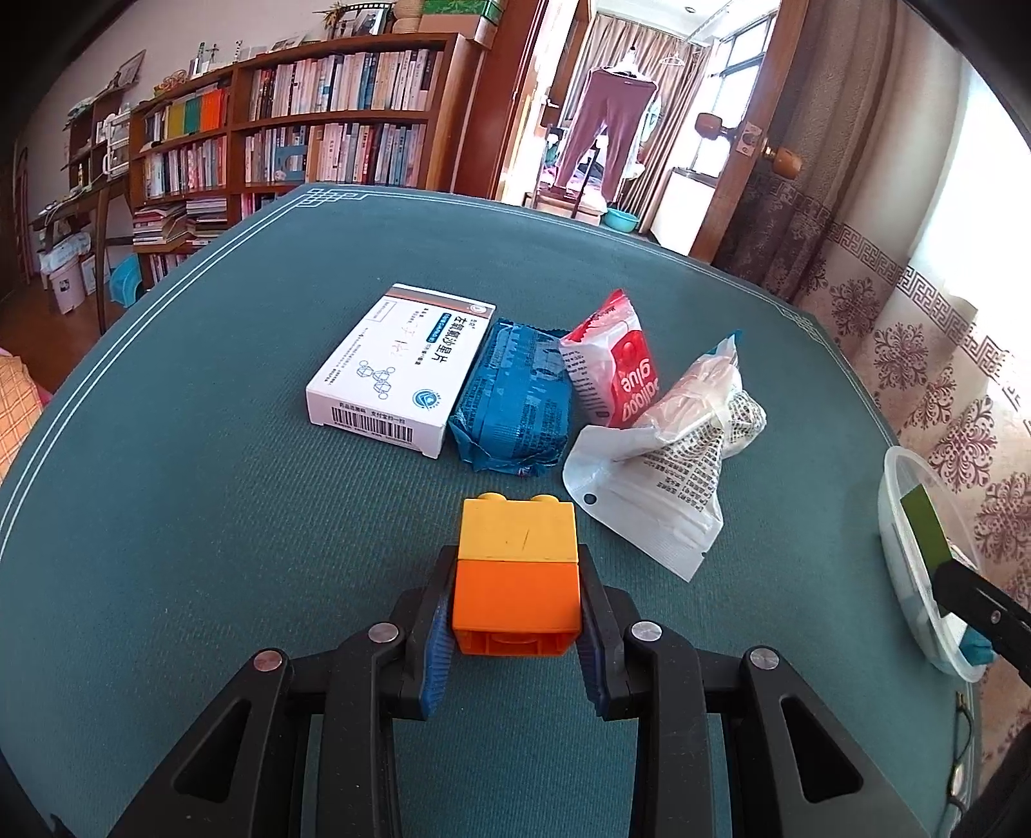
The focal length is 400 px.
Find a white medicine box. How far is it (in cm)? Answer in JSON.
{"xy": [403, 364], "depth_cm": 16.7}
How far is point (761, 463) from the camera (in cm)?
21.4
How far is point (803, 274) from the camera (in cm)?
63.6
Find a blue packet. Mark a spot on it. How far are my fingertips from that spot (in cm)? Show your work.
Where the fingertips would meet: pixel (517, 557), depth ≈ 13.1 cm
Blue packet: pixel (511, 406), depth ≈ 16.3 cm
Forward = object depth - fingertip depth = 16.3 - 13.1 = 3.2 cm
Right of the fingertips ≈ -0.3 cm
Down from the fingertips ≈ -5.4 cm
Total distance = √(forward² + right² + down²) = √(3.2² + (-0.3)² + (-5.4)²) = 6.3 cm
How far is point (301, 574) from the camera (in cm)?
12.0
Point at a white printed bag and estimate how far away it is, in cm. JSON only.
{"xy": [671, 464], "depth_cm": 15.6}
